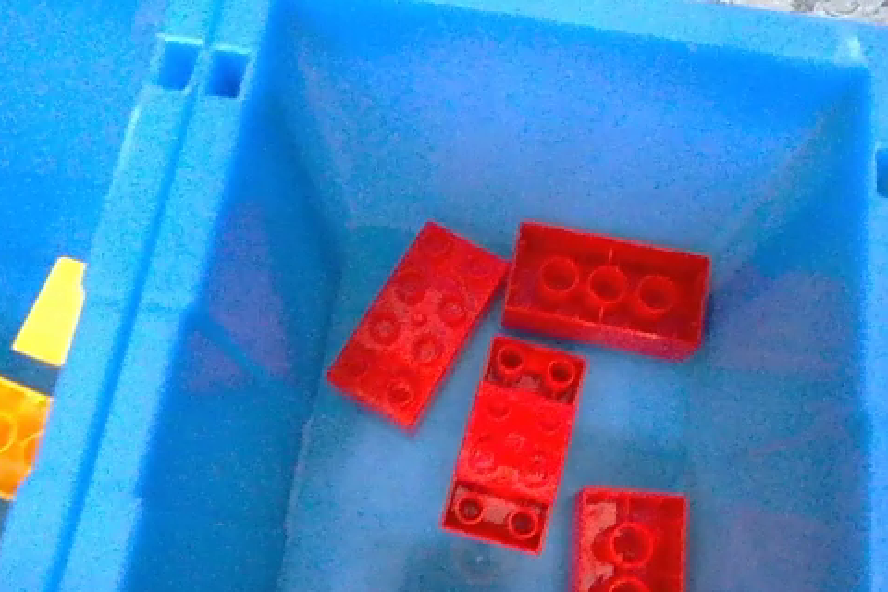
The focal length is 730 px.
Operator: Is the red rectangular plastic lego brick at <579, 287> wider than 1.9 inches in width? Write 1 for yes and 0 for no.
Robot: 0
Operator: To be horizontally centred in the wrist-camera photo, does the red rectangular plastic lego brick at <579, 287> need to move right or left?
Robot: Left
